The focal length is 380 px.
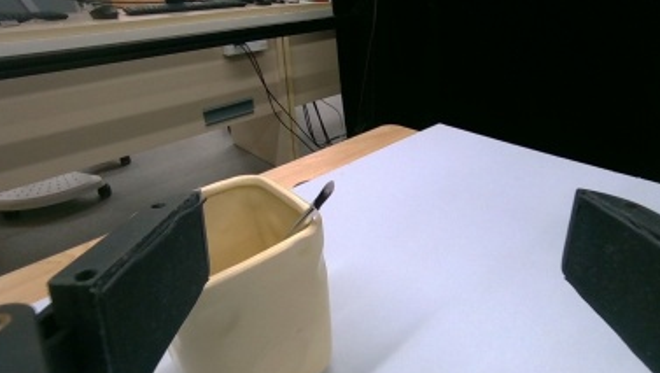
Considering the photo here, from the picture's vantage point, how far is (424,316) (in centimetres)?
26.7

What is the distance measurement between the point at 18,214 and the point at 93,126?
0.739 meters

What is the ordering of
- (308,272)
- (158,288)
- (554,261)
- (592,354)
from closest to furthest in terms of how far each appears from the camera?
(158,288), (308,272), (592,354), (554,261)

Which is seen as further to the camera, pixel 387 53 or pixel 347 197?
pixel 387 53

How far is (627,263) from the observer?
71 mm

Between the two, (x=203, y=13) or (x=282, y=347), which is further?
(x=203, y=13)

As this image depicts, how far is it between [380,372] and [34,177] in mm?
1334

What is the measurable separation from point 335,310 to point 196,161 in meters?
1.823

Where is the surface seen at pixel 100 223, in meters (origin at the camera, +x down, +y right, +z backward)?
(0.144, -0.898, -1.519)

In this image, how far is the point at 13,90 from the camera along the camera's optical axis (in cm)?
106.6

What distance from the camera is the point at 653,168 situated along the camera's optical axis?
39.64 inches

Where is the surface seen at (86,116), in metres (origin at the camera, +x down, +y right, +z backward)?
(-0.218, -0.756, -1.201)

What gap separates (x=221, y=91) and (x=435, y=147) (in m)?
1.116

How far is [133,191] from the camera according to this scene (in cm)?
172.7

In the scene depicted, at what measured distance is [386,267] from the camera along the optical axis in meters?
0.316

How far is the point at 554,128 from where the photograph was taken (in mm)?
1188

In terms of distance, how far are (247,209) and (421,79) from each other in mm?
1443

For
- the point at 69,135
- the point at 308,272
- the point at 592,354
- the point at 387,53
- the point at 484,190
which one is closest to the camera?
the point at 308,272

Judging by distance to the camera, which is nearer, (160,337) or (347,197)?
(160,337)

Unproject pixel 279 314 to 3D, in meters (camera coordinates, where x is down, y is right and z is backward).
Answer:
(0.061, -0.024, -0.183)

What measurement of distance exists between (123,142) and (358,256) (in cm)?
123.2

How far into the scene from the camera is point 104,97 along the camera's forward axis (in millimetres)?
1208

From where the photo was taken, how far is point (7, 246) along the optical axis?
1428mm
